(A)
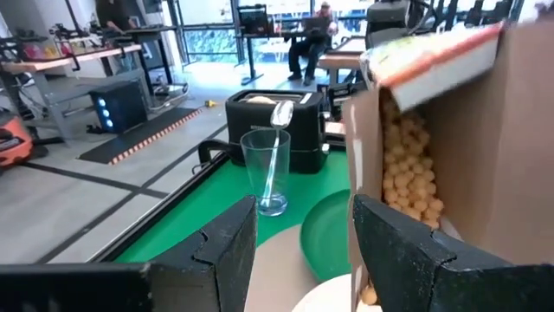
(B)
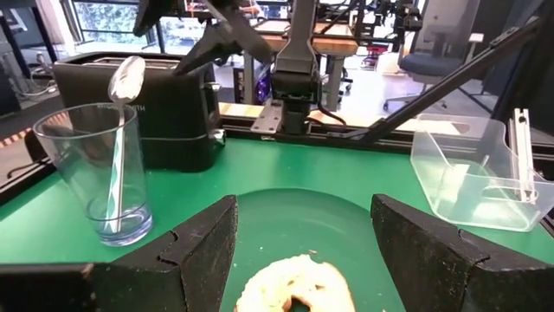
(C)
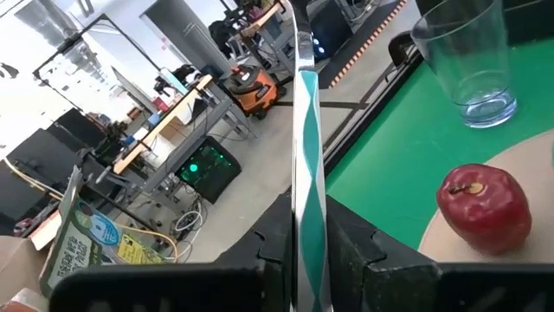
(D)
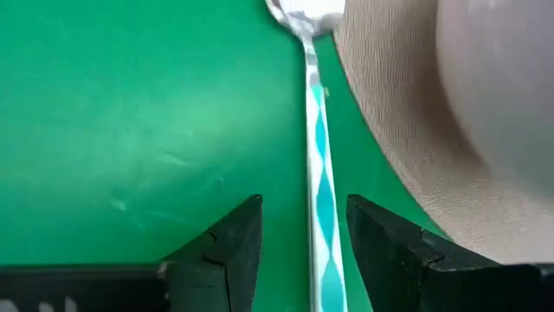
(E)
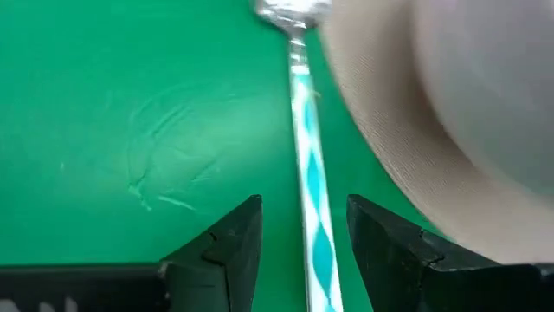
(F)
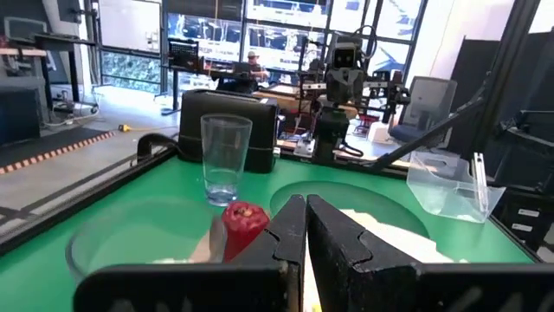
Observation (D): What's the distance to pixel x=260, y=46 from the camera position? approximately 0.13 m
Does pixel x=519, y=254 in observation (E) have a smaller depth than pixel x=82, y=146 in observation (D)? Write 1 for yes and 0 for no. 0
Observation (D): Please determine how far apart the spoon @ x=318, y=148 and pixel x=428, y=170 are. approximately 0.06 m
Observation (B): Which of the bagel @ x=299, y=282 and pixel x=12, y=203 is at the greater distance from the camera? pixel x=12, y=203
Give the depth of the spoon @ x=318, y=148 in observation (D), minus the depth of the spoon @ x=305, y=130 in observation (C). 0.03 m
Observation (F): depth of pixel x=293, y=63 approximately 4.24 m
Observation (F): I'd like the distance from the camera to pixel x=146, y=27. approximately 4.42 m
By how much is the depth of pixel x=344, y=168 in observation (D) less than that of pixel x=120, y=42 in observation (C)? 3.02 m
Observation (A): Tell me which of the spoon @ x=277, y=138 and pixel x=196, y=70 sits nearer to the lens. the spoon @ x=277, y=138
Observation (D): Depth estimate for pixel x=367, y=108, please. approximately 0.14 m
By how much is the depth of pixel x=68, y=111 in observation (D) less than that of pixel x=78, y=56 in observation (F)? 4.07 m
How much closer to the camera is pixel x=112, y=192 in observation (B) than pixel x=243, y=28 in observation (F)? 3.90 m
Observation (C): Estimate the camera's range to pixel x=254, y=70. approximately 3.43 m
